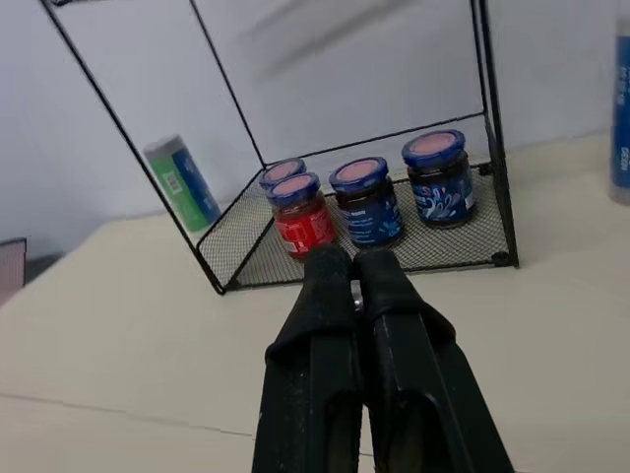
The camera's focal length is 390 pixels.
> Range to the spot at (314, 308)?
6.9cm.
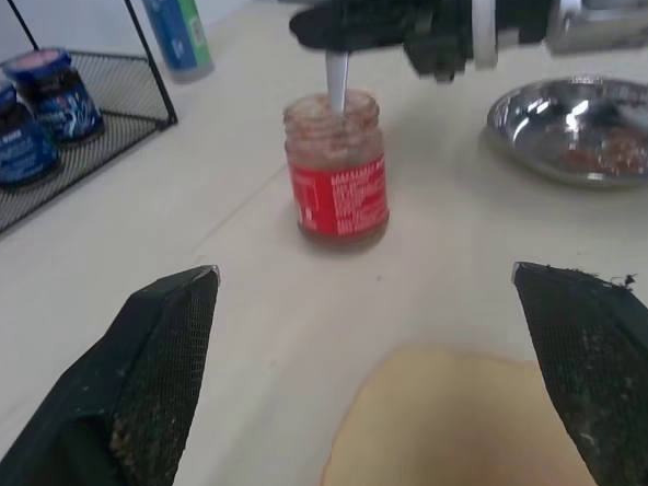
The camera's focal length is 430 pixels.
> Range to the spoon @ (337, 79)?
24.3cm.
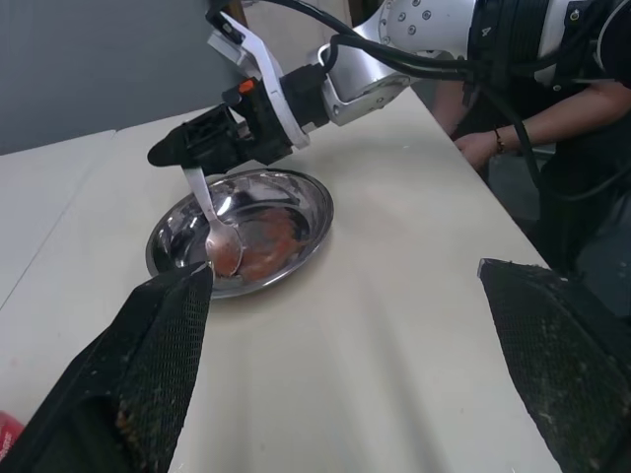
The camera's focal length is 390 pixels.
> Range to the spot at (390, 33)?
26.3cm.
